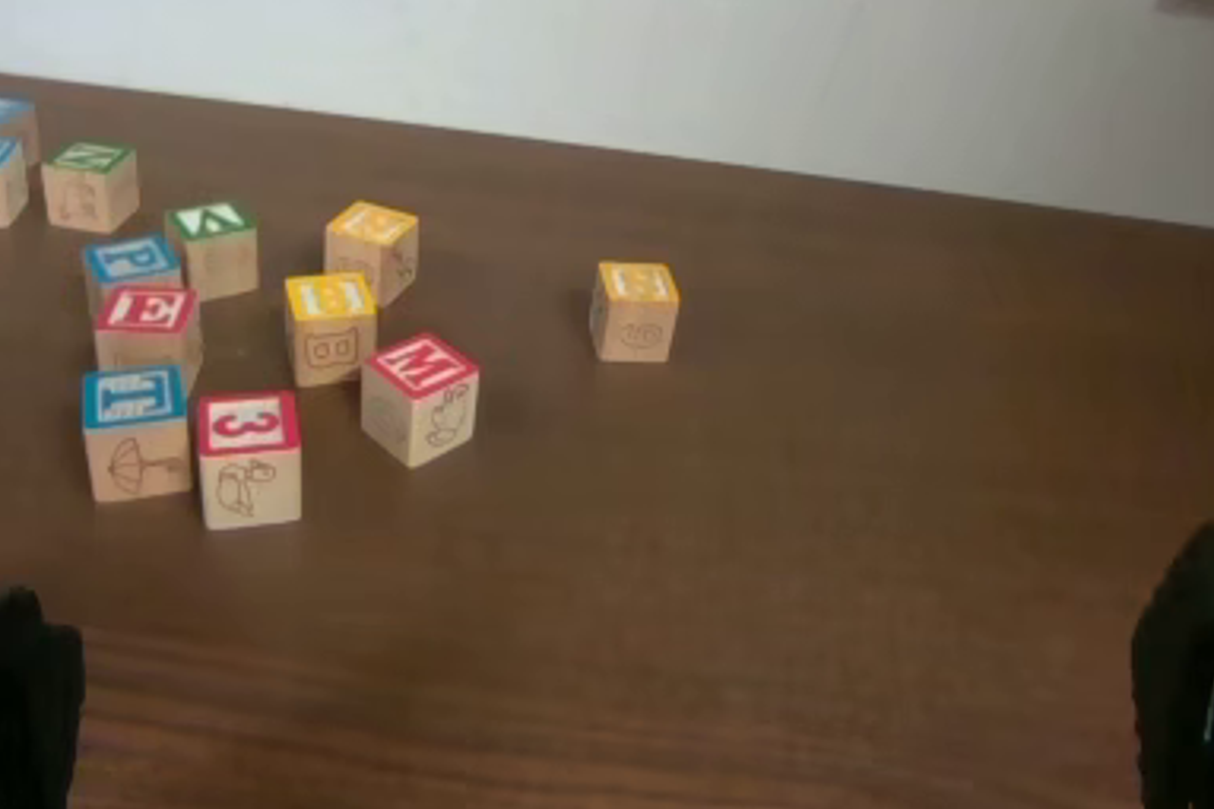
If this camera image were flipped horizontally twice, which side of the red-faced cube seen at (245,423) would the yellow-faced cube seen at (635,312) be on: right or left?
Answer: right
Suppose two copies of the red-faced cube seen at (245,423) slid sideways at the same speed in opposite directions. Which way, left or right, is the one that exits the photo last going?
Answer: right
